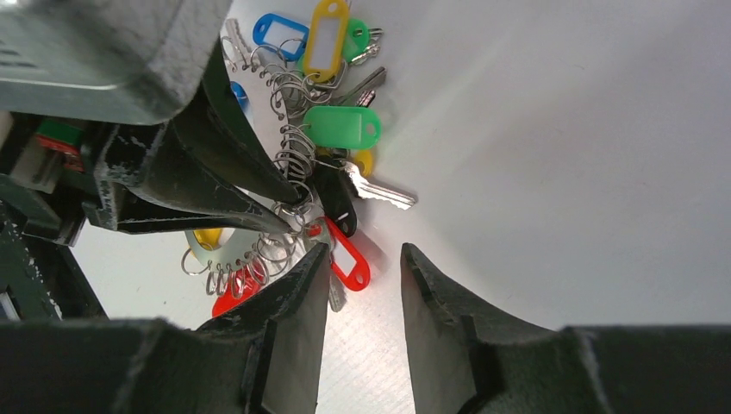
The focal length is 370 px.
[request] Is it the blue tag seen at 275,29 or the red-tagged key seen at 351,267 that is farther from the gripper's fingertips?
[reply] The blue tag.
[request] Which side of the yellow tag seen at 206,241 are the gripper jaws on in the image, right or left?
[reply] Right.
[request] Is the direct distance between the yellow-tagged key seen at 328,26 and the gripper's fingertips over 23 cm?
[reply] No.
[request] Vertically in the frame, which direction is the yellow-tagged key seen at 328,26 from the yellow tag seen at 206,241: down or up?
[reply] Up.
